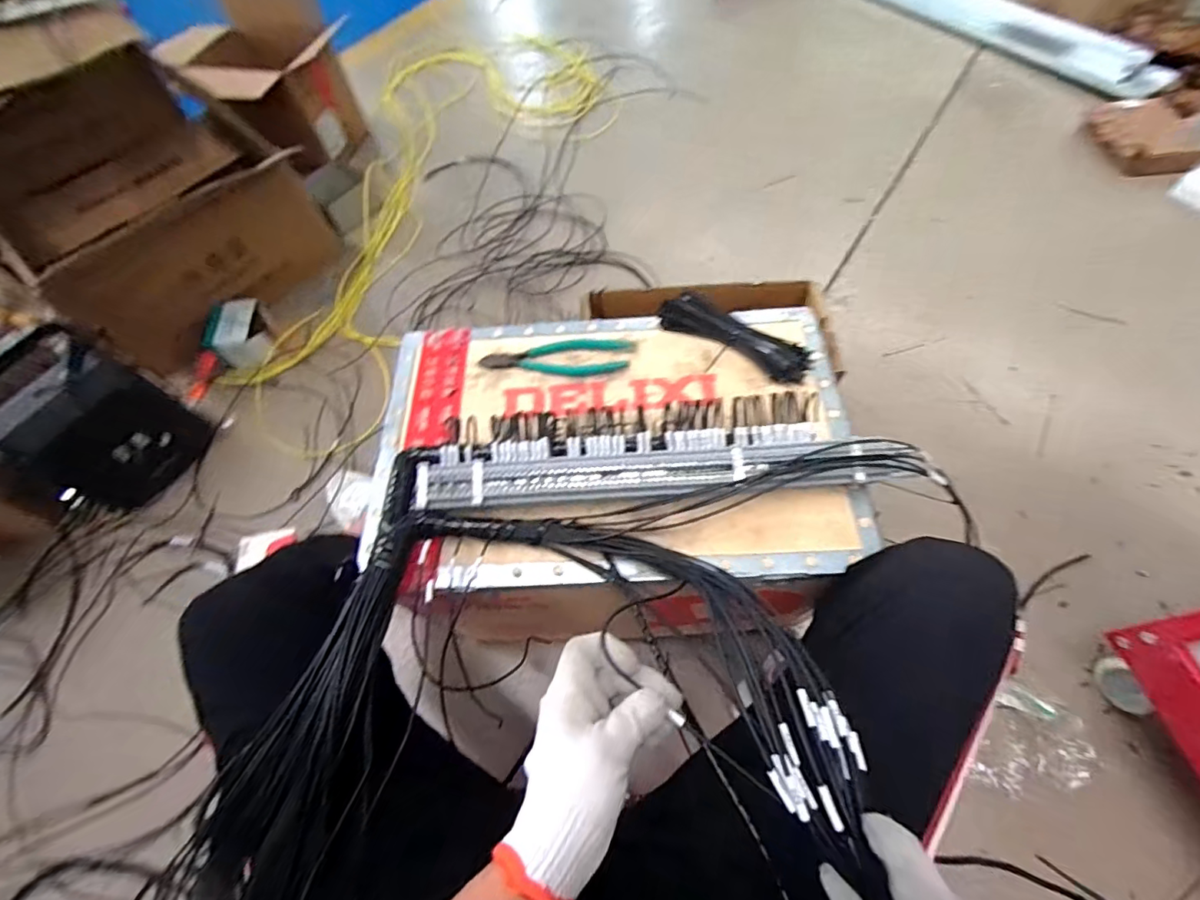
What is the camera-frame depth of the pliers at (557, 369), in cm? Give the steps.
Opposite edges: (479, 361), (629, 362)
True size parallel to the image plane ~ 17.9 cm
Size in pixels = sqrt((629 - 479)**2 + (362 - 361)**2) = 150 px
Focal length ~ 510 px
Distance from the camera = focal length * true size / size in pixels = 510 * 17.9 / 150 = 60.9 cm
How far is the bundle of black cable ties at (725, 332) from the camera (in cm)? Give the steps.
Opposite edges: (661, 303), (807, 372)
True size parallel to the image plane ~ 18.6 cm
Size in pixels = sqrt((807 - 661)**2 + (372 - 303)**2) = 161 px
Distance from the camera = focal length * true size / size in pixels = 510 * 18.6 / 161 = 58.9 cm
